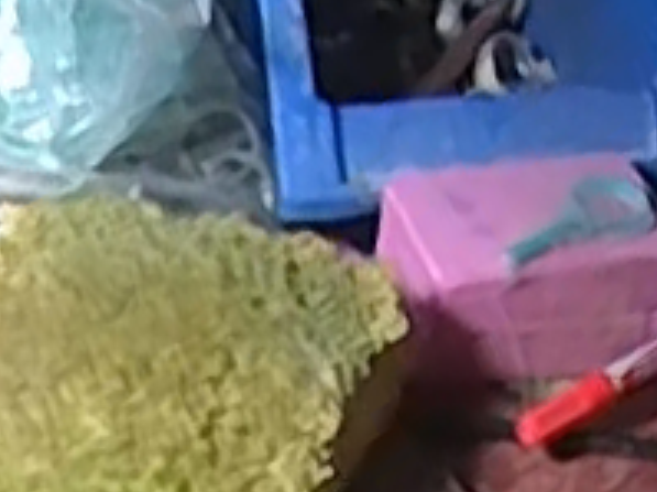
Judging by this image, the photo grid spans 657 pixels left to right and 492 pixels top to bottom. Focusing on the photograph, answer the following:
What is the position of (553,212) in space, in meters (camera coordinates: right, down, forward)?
(0.055, -0.008, 0.458)

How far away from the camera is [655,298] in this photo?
0.46 meters

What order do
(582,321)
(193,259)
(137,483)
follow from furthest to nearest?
(582,321)
(193,259)
(137,483)

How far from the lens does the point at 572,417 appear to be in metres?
0.44

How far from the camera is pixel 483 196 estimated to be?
1.527 ft

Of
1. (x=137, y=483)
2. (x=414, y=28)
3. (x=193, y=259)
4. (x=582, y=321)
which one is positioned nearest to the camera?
(x=137, y=483)

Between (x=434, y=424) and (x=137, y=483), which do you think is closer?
(x=137, y=483)

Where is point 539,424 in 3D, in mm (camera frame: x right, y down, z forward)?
(50, 42, 436)

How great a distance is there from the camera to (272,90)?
1.553ft

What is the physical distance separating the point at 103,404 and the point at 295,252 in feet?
0.22

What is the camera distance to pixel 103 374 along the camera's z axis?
38.5 centimetres

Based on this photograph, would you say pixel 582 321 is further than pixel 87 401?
Yes

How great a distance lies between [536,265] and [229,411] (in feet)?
0.33

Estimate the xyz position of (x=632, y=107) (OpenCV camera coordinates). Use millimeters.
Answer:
(82, -37, 499)

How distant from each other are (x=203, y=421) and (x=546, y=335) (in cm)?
11.5

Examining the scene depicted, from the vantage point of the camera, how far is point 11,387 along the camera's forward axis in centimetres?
38.1

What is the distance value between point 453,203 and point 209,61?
7.2 centimetres

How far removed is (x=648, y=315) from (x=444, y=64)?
0.416 ft

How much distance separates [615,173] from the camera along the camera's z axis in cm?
47.1

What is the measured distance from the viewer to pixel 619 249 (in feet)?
1.48

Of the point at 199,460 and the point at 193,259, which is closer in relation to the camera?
the point at 199,460

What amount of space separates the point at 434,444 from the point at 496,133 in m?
0.09

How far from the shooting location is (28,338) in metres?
0.39
